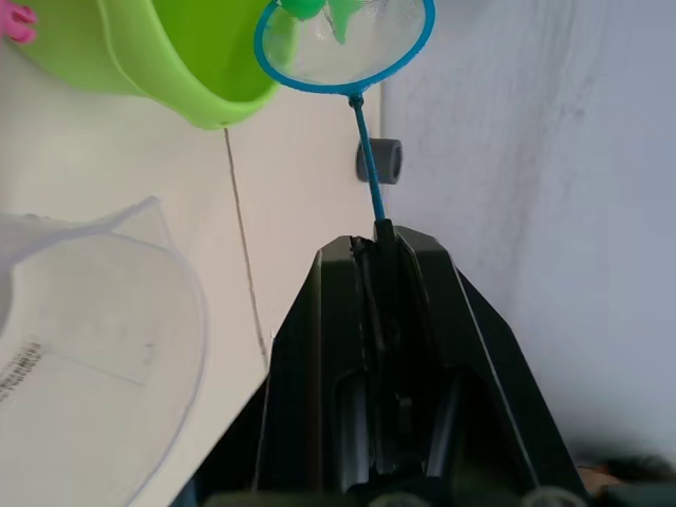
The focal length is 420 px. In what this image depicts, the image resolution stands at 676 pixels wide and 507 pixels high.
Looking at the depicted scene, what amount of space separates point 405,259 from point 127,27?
11.8 centimetres

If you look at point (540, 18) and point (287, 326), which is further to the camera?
point (540, 18)

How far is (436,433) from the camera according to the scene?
0.206ft

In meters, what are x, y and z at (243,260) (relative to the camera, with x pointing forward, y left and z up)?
(0.339, 0.078, -0.008)

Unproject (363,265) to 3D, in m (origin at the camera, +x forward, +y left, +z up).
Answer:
(0.079, -0.005, -0.003)

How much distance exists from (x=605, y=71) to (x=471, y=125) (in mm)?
174

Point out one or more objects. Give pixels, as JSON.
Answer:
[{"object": "measuring cup", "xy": [86, 350]}]

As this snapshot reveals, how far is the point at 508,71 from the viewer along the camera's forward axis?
55.6 centimetres

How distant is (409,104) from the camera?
2.062 ft

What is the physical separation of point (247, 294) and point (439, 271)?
299mm

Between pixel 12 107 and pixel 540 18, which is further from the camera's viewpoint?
pixel 540 18

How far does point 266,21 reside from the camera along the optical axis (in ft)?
0.529

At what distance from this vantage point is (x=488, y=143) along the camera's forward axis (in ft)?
1.997

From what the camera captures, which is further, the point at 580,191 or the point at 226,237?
the point at 580,191

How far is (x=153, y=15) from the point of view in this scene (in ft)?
0.416

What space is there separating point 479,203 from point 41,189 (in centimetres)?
59.4

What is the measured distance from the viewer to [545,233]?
2.087ft

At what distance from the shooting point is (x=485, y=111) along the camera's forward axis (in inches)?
23.27
